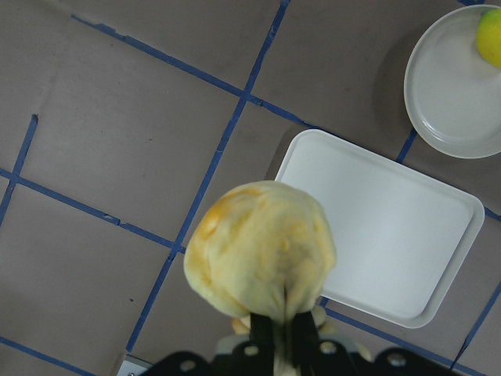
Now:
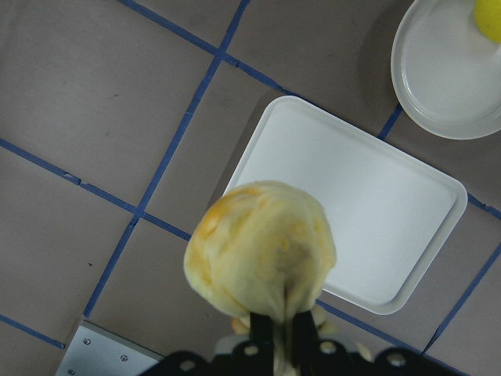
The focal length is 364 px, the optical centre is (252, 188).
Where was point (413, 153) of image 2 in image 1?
[430, 173]
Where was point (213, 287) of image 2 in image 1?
moved
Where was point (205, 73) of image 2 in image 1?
[232, 113]
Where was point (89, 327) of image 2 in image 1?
[133, 361]
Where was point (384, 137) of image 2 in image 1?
[402, 160]
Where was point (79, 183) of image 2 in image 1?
[118, 223]
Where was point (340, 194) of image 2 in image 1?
[365, 216]
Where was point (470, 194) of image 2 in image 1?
[486, 208]
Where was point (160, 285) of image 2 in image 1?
[199, 315]
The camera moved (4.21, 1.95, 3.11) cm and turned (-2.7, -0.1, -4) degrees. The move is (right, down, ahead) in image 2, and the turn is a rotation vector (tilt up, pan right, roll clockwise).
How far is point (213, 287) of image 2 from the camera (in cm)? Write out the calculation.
Same point in image 1: it moved, so can't triangulate
Depth by eye: about 15.2 cm
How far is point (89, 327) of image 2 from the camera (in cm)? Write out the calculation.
Same point in image 1: (133, 361)
Lens distortion: small
With the camera's turn undone = (133, 361) rotated by (2.7, 0.1, 4) degrees = (125, 332)
Parallax in x = 125 - 89 = 36 px
Pixels from centre = 125 - 252 = -127 px
Depth = (focal length * move right - pixels from centre * move ahead) / parallax = (364 * 4.21 - (-127) * 3.11) / 36 = (1532.44 - (-394.97)) / 36 = 1927.41 / 36 = 53.5 cm
